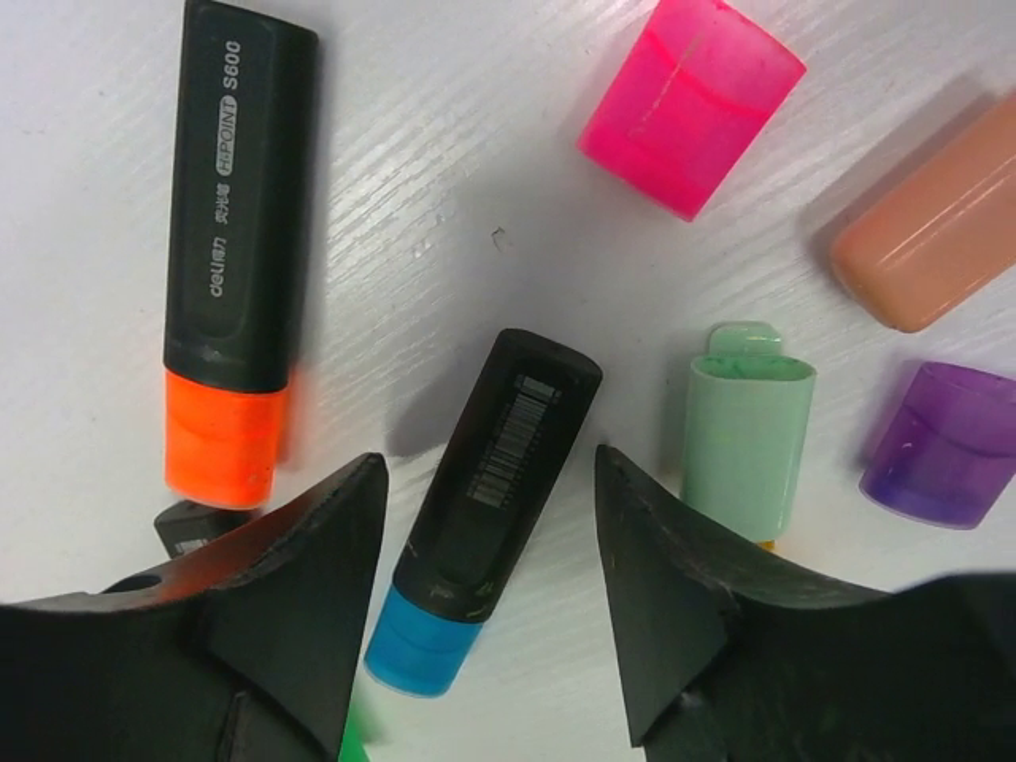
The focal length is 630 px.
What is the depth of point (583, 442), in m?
0.147
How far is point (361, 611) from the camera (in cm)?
12.5
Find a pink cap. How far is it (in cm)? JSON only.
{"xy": [704, 80], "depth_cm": 10.1}
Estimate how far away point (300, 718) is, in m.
0.091
